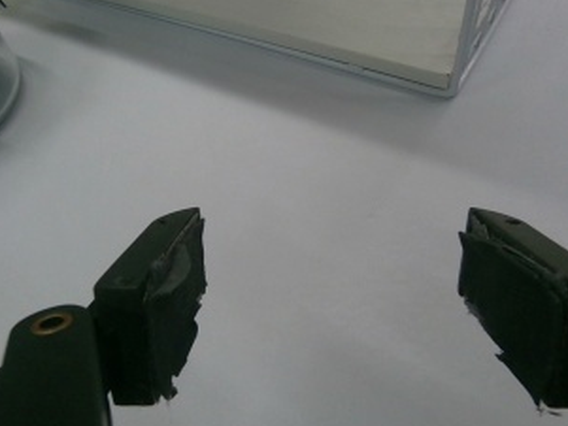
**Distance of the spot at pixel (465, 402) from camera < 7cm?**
No

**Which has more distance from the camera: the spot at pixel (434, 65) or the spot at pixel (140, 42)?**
spot at pixel (140, 42)

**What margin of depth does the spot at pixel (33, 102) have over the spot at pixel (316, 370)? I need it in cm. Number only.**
12.8

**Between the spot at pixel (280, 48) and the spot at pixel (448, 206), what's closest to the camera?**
spot at pixel (448, 206)

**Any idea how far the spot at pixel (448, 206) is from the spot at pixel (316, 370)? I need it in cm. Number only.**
9.6

